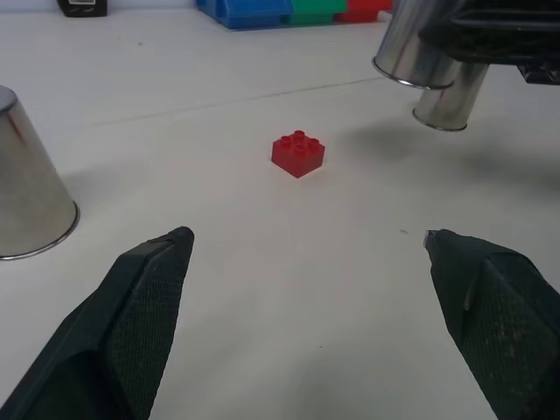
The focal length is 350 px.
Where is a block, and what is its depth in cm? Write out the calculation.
Position in the image: (297, 153)
Edge pixels: (278, 140), (319, 167)
Apparent size = sqrt((319 - 278)**2 + (167 - 140)**2) = 49 px
Physical size ~ 4.0 cm
Depth = focal length * physical size / apparent size = 350 * 4.0 / 49 = 28.6 cm
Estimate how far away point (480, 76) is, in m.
0.33
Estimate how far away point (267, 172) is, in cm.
27.6
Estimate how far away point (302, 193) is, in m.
0.26
